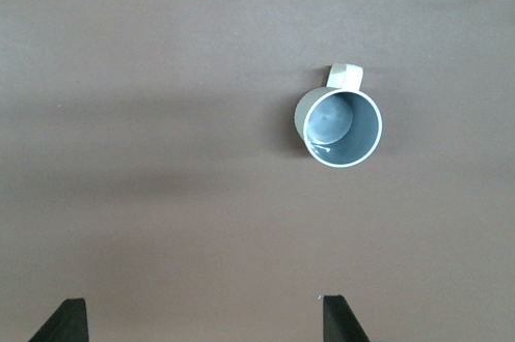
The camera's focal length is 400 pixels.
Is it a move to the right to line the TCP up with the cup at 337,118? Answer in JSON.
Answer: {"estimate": true}
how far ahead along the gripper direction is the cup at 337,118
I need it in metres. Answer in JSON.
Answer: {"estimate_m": 0.340}
